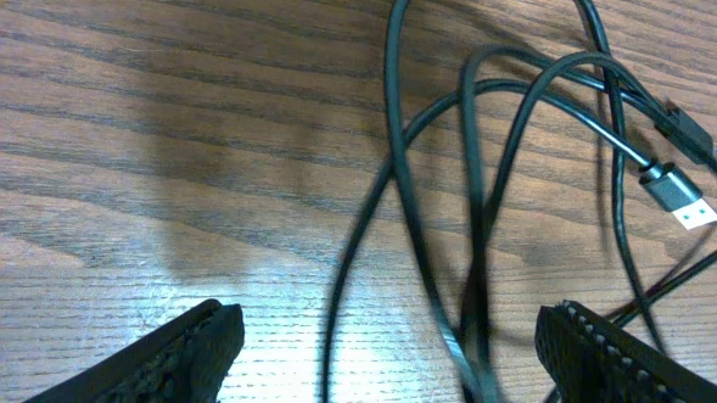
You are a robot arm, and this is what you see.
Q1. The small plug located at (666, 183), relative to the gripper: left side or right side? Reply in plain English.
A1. With the gripper as reference, the small plug located at (666, 183) sits to the right.

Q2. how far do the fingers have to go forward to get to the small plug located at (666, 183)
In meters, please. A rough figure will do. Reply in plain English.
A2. Looking down the gripper's axis, the fingertips are behind the small plug located at (666, 183) by 0.09 m.

